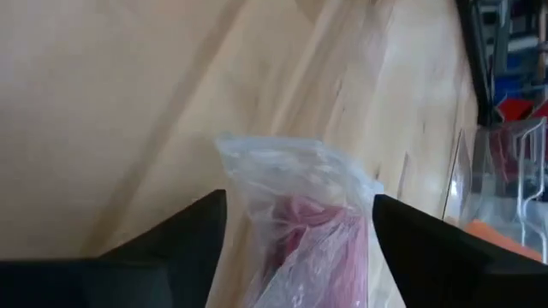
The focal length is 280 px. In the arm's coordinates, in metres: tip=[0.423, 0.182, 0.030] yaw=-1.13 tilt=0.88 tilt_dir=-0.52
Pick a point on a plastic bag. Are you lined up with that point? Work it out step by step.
Plastic bag: at (306, 192)
Spot straight below the gripper: (251, 198)
Offset right in the image ≈ 0.036 m
Offset up in the image ≈ 0.003 m
Image right, in the arm's axes = (cos(yaw), sin(yaw)) = (cos(-1.13), sin(-1.13)) = (0.427, -0.904)
Image up, in the arm's axes = (-sin(yaw), cos(yaw)) = (0.904, 0.427)
Move = offset right × image right + offset up × image up = 0.036 × (0.427, -0.904) + 0.003 × (0.904, 0.427) = (0.018, -0.031) m
Goal = tip + move = (0.423, 0.182) + (0.018, -0.031) = (0.441, 0.151) m
Distance to move = √(0.018² + (-0.031)²) = 0.036 m
Lined up (within 0.02 m)? 0.036 ≥ 0.02, so no
